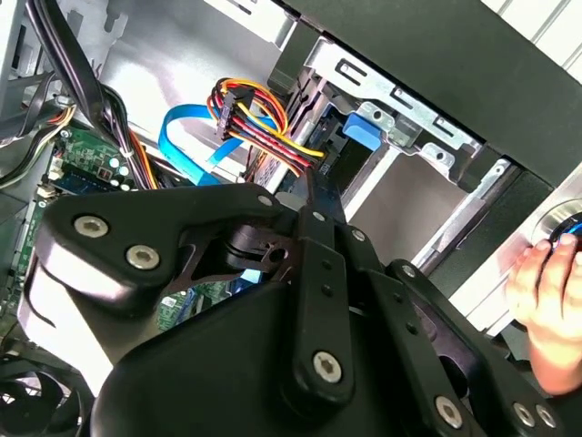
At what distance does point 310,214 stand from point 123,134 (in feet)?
0.55

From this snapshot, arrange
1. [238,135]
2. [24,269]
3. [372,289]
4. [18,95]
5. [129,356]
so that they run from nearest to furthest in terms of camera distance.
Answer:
[129,356] → [372,289] → [238,135] → [18,95] → [24,269]

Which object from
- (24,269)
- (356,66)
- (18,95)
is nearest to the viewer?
(356,66)

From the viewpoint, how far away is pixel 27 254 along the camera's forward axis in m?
0.34

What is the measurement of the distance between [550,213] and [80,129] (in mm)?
447

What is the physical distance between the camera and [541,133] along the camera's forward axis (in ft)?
0.47

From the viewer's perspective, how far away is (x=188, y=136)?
31.0 centimetres

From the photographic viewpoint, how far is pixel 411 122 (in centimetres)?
15.6

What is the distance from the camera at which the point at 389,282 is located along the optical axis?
103 mm

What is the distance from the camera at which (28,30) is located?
256 millimetres

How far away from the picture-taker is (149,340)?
6.6 centimetres

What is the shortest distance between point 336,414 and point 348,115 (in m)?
0.12

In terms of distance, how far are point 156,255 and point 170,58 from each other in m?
0.26

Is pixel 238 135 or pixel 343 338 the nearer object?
pixel 343 338

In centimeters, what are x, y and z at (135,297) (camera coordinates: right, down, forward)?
(-3.0, 1.6, 6.8)

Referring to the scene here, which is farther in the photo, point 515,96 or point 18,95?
point 18,95

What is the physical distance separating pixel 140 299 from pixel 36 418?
0.34 metres

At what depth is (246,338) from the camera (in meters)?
0.07

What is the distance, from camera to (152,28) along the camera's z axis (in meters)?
0.27

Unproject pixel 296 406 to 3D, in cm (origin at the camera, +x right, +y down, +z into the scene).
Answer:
(0.1, 3.4, 6.3)

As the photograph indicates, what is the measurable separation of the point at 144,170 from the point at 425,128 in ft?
0.61

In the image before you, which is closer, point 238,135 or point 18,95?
point 238,135

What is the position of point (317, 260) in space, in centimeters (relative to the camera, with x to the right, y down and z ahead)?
(0.7, 1.2, 9.5)
